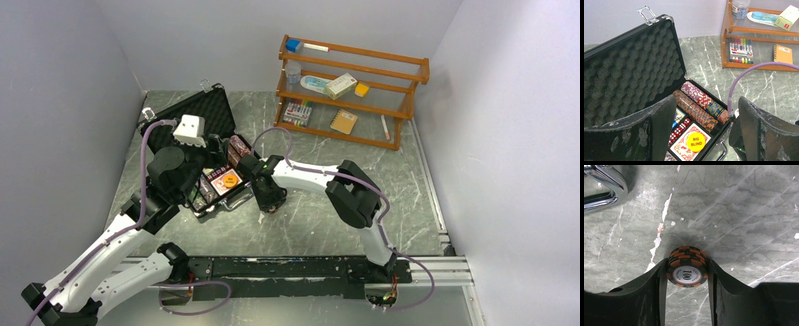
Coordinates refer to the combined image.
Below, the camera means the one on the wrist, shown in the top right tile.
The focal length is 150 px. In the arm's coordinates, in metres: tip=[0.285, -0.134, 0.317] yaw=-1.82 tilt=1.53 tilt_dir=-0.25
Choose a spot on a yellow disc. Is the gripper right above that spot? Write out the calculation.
Yellow disc: at (696, 141)
Where the gripper would land: (696, 152)
Offset right in the image ≈ -0.003 m
Offset up in the image ≈ 0.025 m
Image right, in the arm's axes = (cos(yaw), sin(yaw)) = (cos(-1.82), sin(-1.82)) = (-0.247, -0.969)
Image up, in the arm's axes = (-sin(yaw), cos(yaw)) = (0.969, -0.247)
Move = offset right × image right + offset up × image up = -0.003 × (-0.247, -0.969) + 0.025 × (0.969, -0.247) = (0.025, -0.003) m
Goal = tip + move = (0.285, -0.134) + (0.025, -0.003) = (0.310, -0.137) m
Length of the move = √(0.025² + (-0.003)²) = 0.025 m
Lined up (within 0.02 m)? 0.025 ≥ 0.02, so no
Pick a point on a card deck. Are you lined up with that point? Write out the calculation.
Card deck: at (684, 147)
Where the gripper would land: (696, 152)
Offset right in the image ≈ -0.034 m
Offset up in the image ≈ 0.010 m
Image right, in the arm's axes = (cos(yaw), sin(yaw)) = (cos(-1.82), sin(-1.82)) = (-0.247, -0.969)
Image up, in the arm's axes = (-sin(yaw), cos(yaw)) = (0.969, -0.247)
Move = offset right × image right + offset up × image up = -0.034 × (-0.247, -0.969) + 0.010 × (0.969, -0.247) = (0.018, 0.030) m
Goal = tip + move = (0.285, -0.134) + (0.018, 0.030) = (0.303, -0.104) m
Length of the move = √(0.018² + 0.030²) = 0.035 m
Lined up (within 0.02 m)? 0.035 ≥ 0.02, so no
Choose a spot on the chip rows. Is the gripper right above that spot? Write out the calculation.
Chip rows: at (700, 104)
Where the gripper would land: (696, 152)
Offset right in the image ≈ 0.001 m
Offset up in the image ≈ 0.132 m
Image right, in the arm's axes = (cos(yaw), sin(yaw)) = (cos(-1.82), sin(-1.82)) = (-0.247, -0.969)
Image up, in the arm's axes = (-sin(yaw), cos(yaw)) = (0.969, -0.247)
Move = offset right × image right + offset up × image up = 0.001 × (-0.247, -0.969) + 0.132 × (0.969, -0.247) = (0.128, -0.034) m
Goal = tip + move = (0.285, -0.134) + (0.128, -0.034) = (0.413, -0.168) m
Length of the move = √(0.128² + (-0.034)²) = 0.132 m
Lined up (within 0.02 m)? 0.132 ≥ 0.02, so no
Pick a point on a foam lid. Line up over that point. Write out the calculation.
Foam lid: at (621, 77)
Where the gripper would land: (696, 152)
Offset right in the image ≈ -0.183 m
Offset up in the image ≈ 0.122 m
Image right, in the arm's axes = (cos(yaw), sin(yaw)) = (cos(-1.82), sin(-1.82)) = (-0.247, -0.969)
Image up, in the arm's axes = (-sin(yaw), cos(yaw)) = (0.969, -0.247)
Move = offset right × image right + offset up × image up = -0.183 × (-0.247, -0.969) + 0.122 × (0.969, -0.247) = (0.163, 0.147) m
Goal = tip + move = (0.285, -0.134) + (0.163, 0.147) = (0.448, 0.013) m
Length of the move = √(0.163² + 0.147²) = 0.219 m
Lined up already (within 0.02 m)? 0.219 ≥ 0.02, so no
